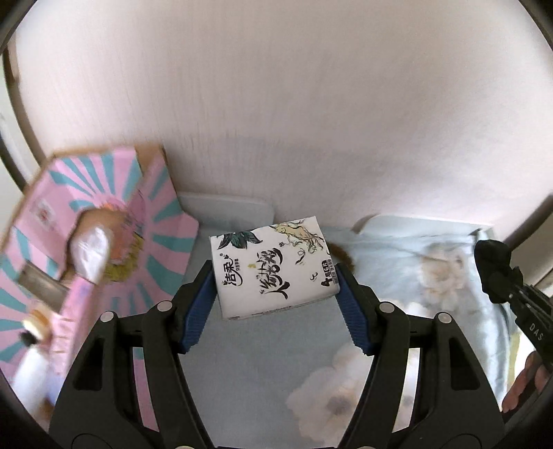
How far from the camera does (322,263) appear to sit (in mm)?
105

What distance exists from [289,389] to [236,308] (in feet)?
0.63

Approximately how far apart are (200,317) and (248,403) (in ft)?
0.67

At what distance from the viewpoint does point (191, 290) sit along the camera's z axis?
3.33 inches

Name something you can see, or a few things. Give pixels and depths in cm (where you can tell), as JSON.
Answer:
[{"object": "white printed tissue pack", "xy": [273, 266], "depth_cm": 10.5}, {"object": "pink box", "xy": [170, 245]}]

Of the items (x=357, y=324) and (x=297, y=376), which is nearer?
(x=357, y=324)

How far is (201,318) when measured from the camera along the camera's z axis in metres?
0.08

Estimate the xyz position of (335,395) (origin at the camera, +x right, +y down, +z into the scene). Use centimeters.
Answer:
(7.4, 20.9, 19.3)

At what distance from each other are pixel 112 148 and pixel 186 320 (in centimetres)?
27.6

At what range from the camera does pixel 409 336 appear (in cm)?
5.4

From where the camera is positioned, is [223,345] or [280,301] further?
[223,345]

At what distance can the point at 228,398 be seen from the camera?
0.19 meters

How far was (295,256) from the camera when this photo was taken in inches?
4.24

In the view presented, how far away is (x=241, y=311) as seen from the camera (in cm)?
9.3

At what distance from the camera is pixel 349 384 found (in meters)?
0.20

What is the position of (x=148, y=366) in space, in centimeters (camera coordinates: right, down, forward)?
(-3.7, 4.1, 4.4)

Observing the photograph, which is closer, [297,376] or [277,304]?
[277,304]
